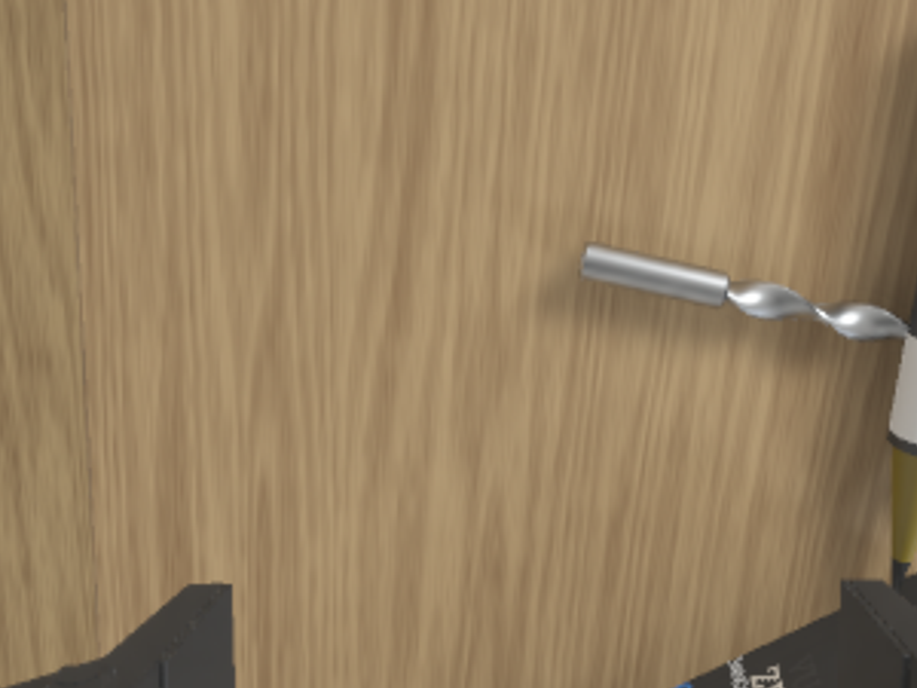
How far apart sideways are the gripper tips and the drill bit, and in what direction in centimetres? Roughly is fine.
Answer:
Right by 4 cm
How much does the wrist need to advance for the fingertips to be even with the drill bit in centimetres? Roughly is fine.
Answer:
6 cm
